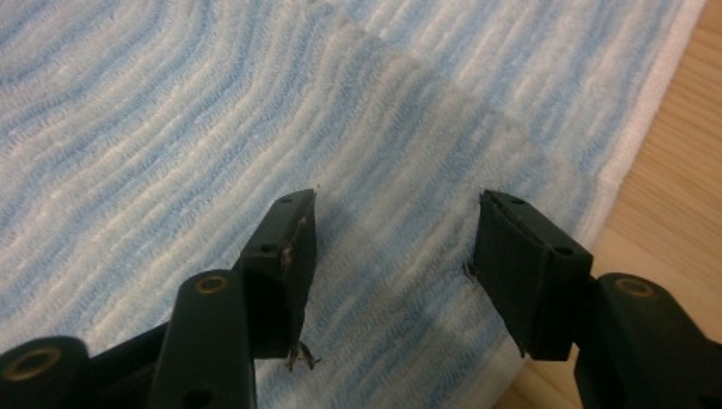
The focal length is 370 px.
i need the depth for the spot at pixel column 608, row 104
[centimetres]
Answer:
12.3
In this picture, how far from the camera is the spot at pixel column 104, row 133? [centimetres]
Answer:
11.0
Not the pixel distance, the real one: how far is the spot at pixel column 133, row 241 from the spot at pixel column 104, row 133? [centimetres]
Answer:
3.7
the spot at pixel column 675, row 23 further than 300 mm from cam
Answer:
No
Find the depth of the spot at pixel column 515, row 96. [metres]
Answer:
0.123
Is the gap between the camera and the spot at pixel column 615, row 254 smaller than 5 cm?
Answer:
No
